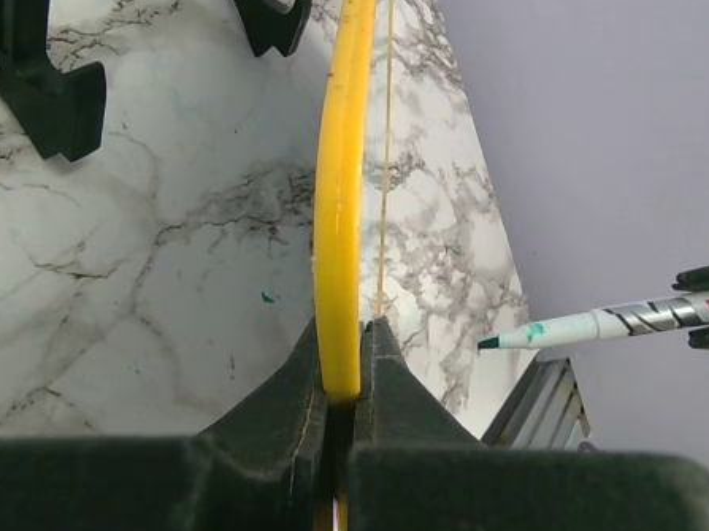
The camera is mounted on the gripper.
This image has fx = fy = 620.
Q: Which has the lower depth value, the spot at (x=156, y=406) or the spot at (x=438, y=230)?
A: Going with the spot at (x=156, y=406).
Q: Depth estimate for the spot at (x=129, y=311), please.
A: Depth: 0.221 meters.
Q: Quick sanity check: the spot at (x=91, y=126) more than 0.08 meters out from the camera? (yes/no)
A: Yes
Q: Looking at this photo, would you say the spot at (x=141, y=252) is nearer to the camera than the spot at (x=548, y=51)? (yes/no)
A: Yes
Q: I'm wondering how far the spot at (x=438, y=230) is from the spot at (x=129, y=311).
A: It's about 0.290 meters.
Q: Tell me the distance between the camera and the spot at (x=652, y=105).
A: Roughly 0.565 meters.
